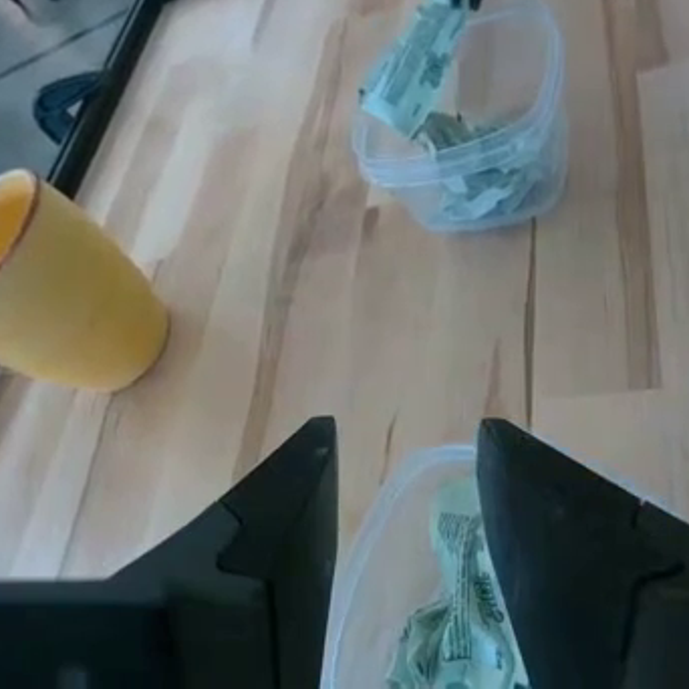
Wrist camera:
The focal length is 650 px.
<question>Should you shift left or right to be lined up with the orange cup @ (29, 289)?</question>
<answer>left</answer>
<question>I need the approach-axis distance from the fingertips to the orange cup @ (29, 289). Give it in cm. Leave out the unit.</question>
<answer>17.5</answer>
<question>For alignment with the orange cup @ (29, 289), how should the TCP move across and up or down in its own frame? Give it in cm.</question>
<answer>left by 15.1 and down by 2.3</answer>
